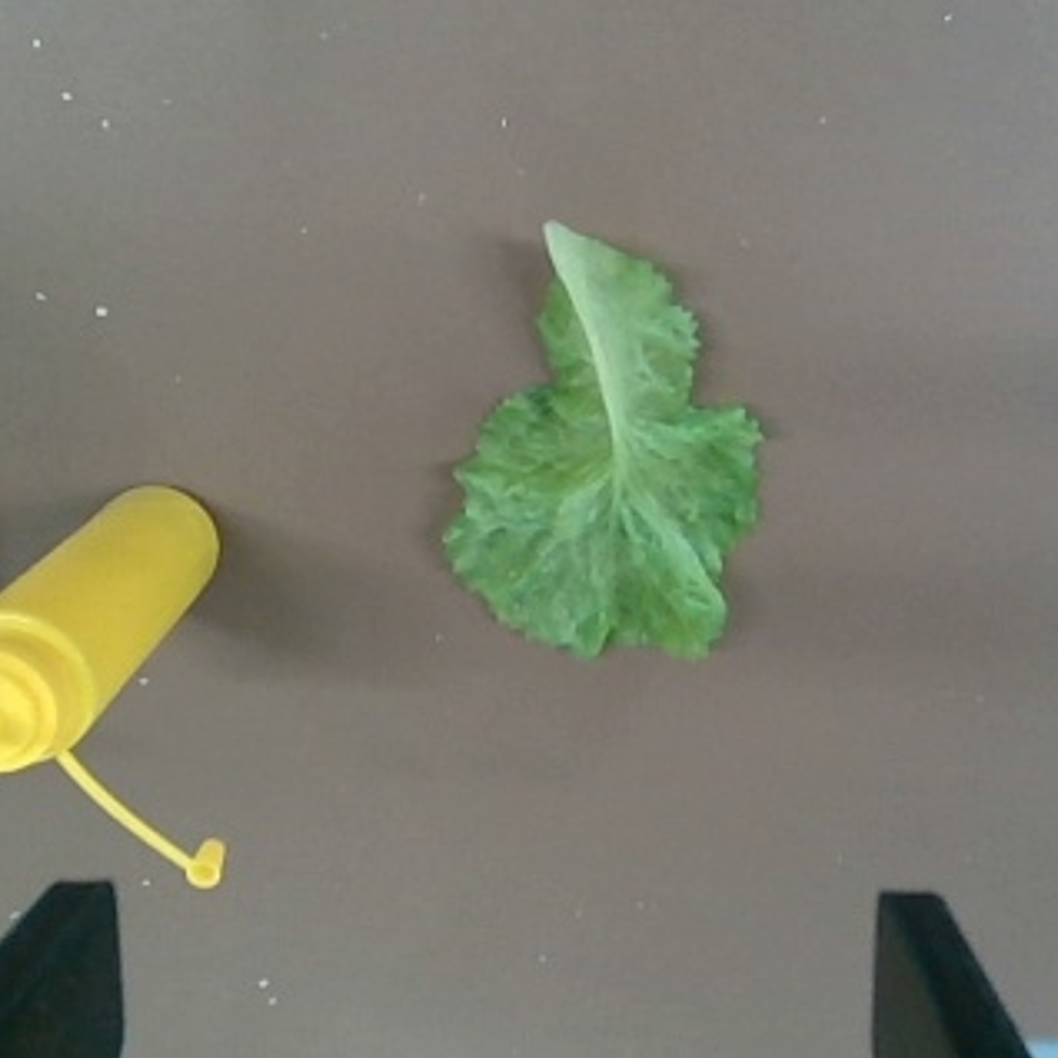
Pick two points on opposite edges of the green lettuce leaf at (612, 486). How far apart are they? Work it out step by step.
Physical size ≈ 13.8 cm
Edges: (555, 642), (679, 308)
Size in pixels = √((679 - 555)² + (642 - 308)²) = 356 px
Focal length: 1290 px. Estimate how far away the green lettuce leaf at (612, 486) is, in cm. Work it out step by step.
Distance from the camera = focal length × physical size / size in pixels = 1290 × 13.8 / 356 = 50.0 cm
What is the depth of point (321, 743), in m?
0.52
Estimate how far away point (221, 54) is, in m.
0.45
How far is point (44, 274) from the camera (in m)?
0.47
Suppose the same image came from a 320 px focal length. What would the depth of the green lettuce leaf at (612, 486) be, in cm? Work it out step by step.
Distance from the camera = focal length × physical size / size in pixels = 320 × 13.8 / 356 = 12.4 cm
